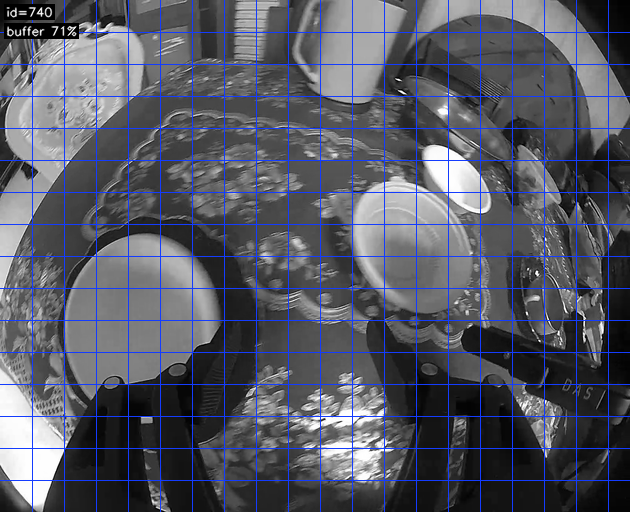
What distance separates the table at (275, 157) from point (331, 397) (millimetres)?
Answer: Approx. 292 mm
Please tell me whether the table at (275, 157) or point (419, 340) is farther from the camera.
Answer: The table at (275, 157)
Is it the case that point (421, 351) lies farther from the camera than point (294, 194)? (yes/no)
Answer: No
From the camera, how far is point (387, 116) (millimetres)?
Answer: Approx. 409 mm
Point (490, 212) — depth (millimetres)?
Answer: Approx. 342 mm
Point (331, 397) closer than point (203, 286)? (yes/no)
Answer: No
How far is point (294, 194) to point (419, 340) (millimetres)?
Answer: Approx. 220 mm
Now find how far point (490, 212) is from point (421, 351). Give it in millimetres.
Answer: Approx. 307 mm
